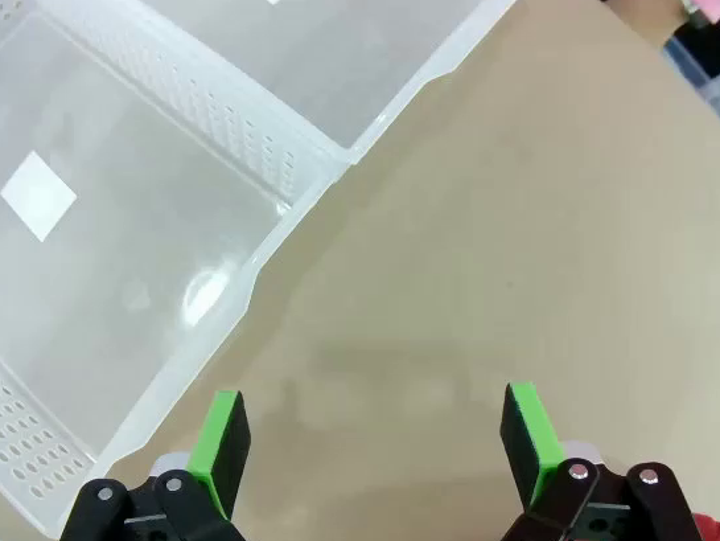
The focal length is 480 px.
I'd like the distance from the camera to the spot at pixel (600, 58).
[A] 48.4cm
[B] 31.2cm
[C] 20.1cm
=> B
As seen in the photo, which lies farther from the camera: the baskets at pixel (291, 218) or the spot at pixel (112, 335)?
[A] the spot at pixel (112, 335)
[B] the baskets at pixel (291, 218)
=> A
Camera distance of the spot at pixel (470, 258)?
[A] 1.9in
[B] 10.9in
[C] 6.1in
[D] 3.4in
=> B
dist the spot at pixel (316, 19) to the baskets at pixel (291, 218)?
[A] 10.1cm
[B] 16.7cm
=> B
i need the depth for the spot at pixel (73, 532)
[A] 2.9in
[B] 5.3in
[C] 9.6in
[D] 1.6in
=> A
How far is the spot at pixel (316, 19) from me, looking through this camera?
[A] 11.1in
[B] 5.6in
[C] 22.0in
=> A
